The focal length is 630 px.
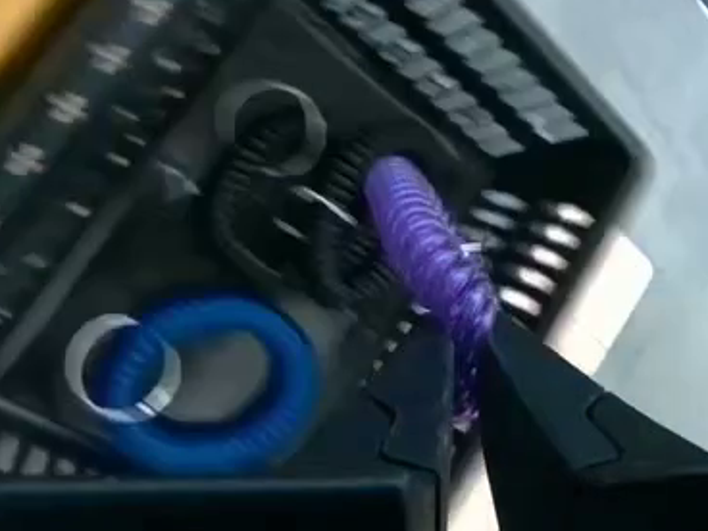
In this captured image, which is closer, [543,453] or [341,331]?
[543,453]

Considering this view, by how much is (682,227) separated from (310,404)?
161.9 cm

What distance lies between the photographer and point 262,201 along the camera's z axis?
17.6cm

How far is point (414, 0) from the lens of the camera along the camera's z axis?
15.5 centimetres

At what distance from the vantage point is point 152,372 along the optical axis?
173 mm

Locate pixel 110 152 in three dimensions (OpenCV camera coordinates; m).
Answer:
(-0.058, -0.027, 0.156)

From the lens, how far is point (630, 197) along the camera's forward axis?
17.6cm

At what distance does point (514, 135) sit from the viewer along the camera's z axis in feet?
0.620

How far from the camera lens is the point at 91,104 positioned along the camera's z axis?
12.3cm

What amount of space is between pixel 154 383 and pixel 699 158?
1.686 metres

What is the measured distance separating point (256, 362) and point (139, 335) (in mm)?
32

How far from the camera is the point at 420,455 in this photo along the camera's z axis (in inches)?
2.45

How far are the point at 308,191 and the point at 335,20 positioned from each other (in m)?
0.047

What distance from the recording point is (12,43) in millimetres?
146

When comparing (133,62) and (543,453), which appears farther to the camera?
(133,62)

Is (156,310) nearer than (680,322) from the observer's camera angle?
Yes

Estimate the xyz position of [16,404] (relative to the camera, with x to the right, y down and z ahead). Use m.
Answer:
(-0.082, 0.034, 0.164)
